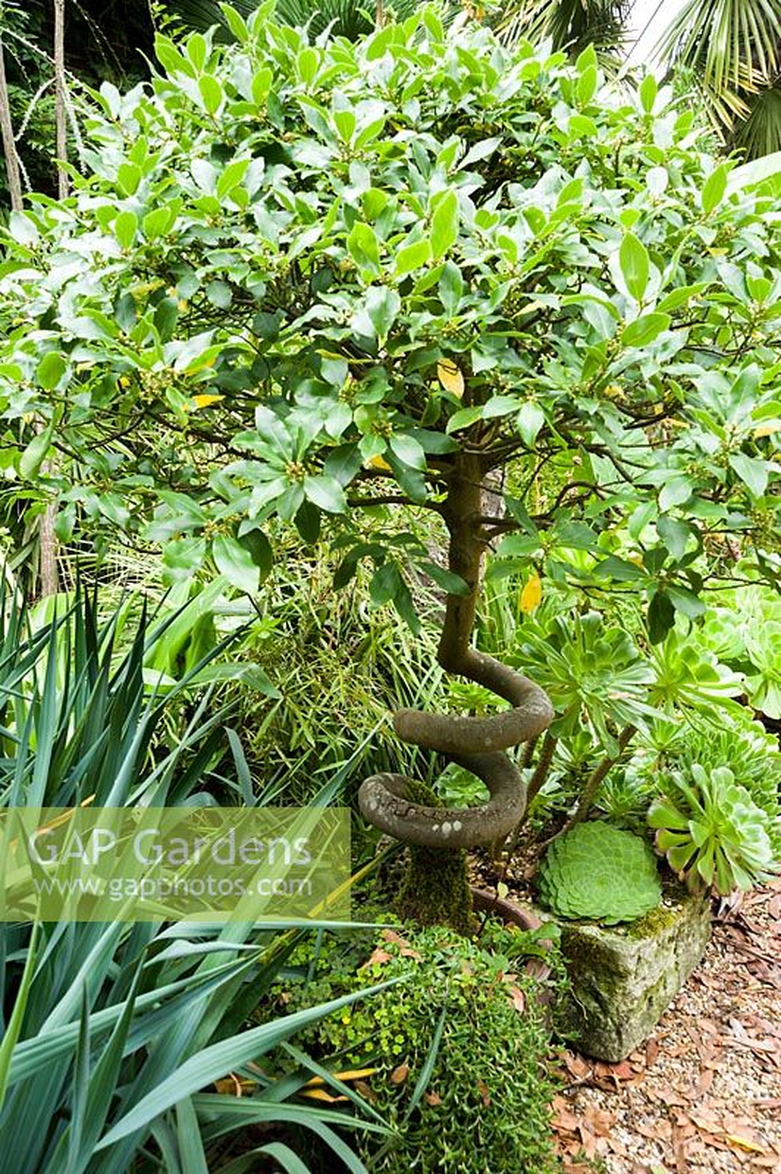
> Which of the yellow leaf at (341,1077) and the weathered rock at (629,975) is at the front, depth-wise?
The yellow leaf.
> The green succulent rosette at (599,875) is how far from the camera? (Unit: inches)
97.5 in.
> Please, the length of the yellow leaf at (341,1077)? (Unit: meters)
0.120 m.
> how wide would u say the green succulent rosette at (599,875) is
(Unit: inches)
10.4 in.
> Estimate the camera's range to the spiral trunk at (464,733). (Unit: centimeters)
210.8 cm.
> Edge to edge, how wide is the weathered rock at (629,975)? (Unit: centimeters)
39.6 cm.
